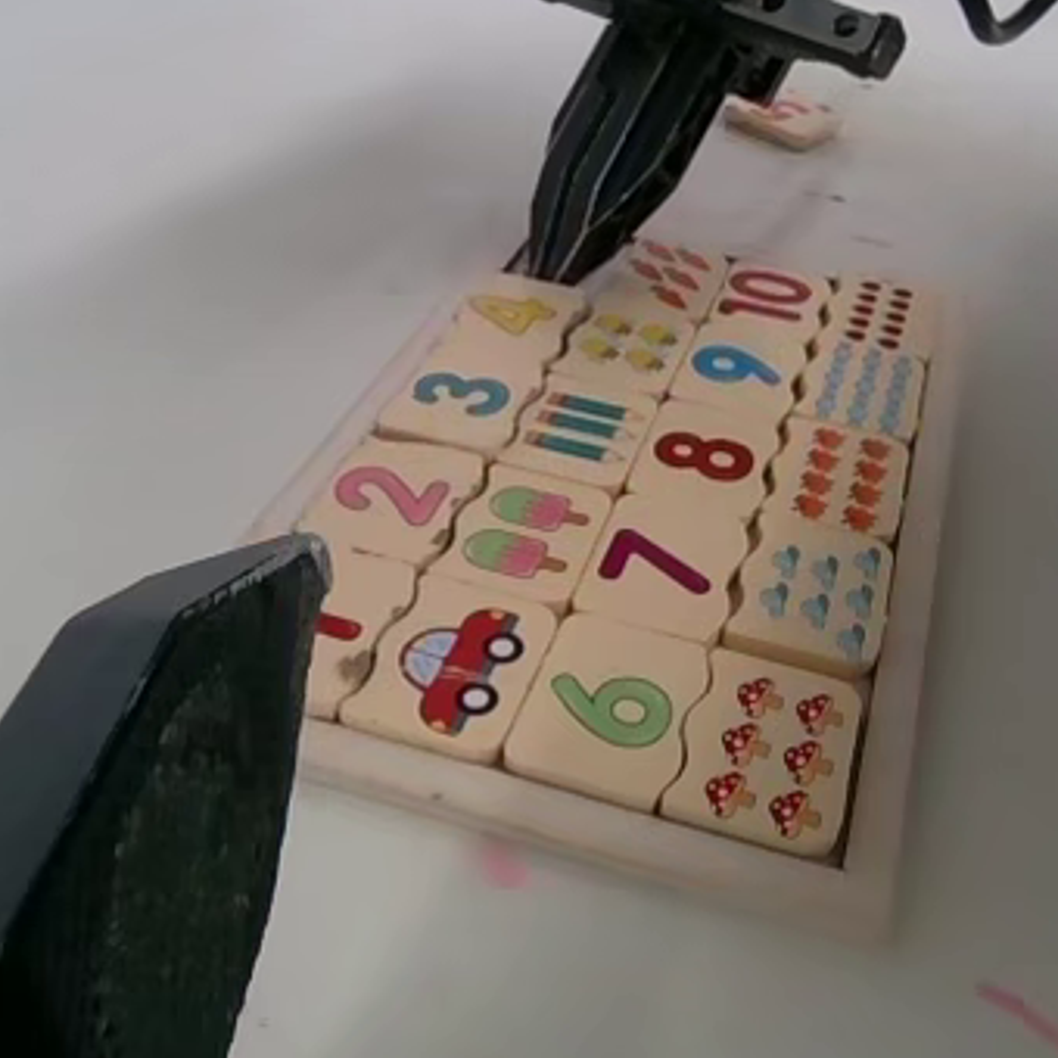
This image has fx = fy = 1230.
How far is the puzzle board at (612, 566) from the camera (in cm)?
23.6
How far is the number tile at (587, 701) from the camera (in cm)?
20.9
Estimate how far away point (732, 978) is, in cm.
17.3
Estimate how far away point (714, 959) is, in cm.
17.5
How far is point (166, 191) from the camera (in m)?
0.344
